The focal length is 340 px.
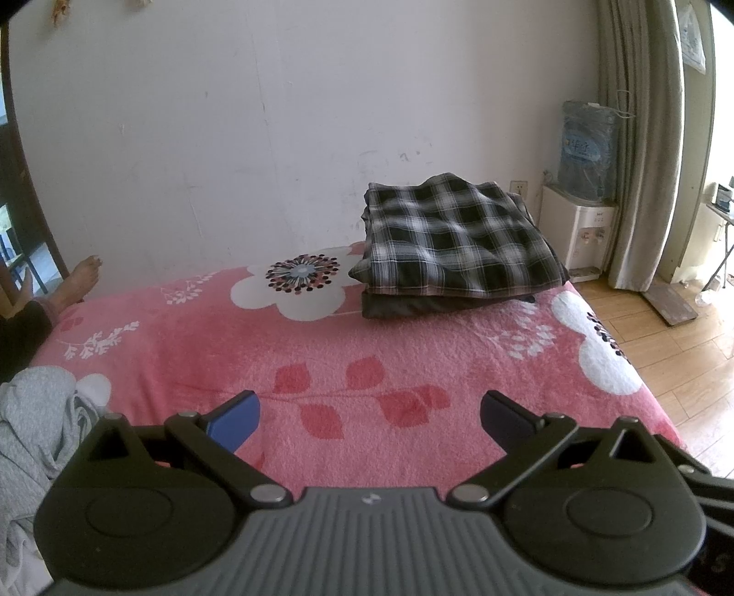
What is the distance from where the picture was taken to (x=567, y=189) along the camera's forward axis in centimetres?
112.1

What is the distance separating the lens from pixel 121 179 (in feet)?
3.583

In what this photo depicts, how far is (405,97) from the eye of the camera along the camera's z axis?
1053 mm

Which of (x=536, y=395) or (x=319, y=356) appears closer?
(x=536, y=395)

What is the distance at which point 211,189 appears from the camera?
1196mm

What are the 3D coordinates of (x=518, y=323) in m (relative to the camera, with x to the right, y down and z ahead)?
(0.207, 0.014, 0.425)

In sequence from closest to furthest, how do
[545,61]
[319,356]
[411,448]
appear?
[411,448] < [319,356] < [545,61]

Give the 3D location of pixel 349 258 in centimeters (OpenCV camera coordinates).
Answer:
(-3.2, -10.1, 61.3)

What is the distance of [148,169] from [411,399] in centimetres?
139.2

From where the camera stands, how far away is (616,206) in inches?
40.37

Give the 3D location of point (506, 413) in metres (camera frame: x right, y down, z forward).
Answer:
(0.050, 0.036, 0.109)

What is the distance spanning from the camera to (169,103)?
3.113 feet

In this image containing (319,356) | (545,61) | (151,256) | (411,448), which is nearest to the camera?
(411,448)

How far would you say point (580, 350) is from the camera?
1.210 feet

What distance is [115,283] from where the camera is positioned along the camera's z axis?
4.525ft

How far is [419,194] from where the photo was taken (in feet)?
1.727

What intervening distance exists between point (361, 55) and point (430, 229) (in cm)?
94.5

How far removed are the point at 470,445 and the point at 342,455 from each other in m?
0.131

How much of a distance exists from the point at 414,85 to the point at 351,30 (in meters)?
0.317

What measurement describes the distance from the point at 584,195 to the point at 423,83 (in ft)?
2.483

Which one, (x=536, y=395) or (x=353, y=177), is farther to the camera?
(x=353, y=177)

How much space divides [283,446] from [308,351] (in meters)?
0.143

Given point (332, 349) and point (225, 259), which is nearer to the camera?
point (332, 349)
